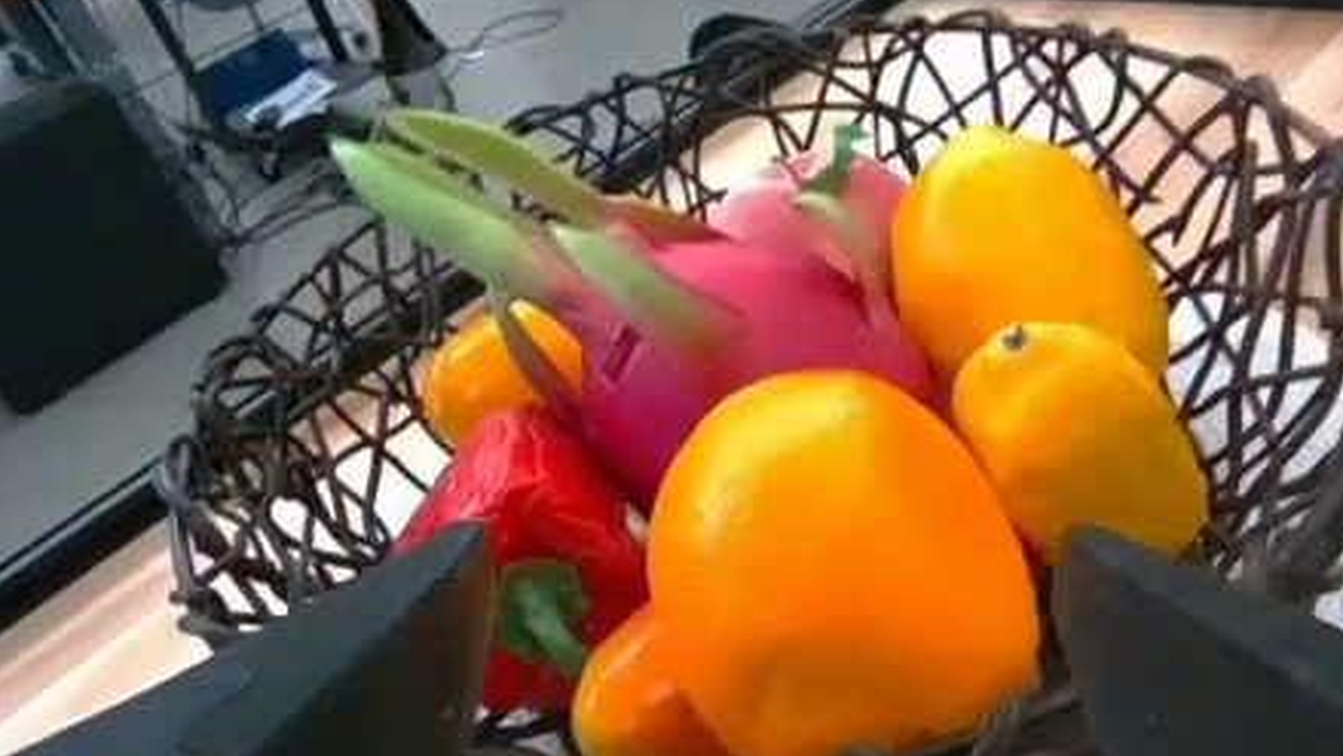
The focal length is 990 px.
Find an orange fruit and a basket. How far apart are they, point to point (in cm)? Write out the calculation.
Orange fruit: at (1017, 246), depth ≈ 27.8 cm
Basket: at (295, 475), depth ≈ 31.1 cm
Difference across the image ≈ 22.6 cm
Depth difference = 31.1 - 27.8 = 3.3 cm
Straight-line distance = sqrt(difference across the image^2 + depth difference^2) = sqrt(22.6^2 + 3.3^2) = 22.8 cm
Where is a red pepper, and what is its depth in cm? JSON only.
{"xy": [518, 485], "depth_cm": 25.9}
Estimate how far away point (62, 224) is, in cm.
252.5
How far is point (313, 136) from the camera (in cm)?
357.7
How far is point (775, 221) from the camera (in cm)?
30.8
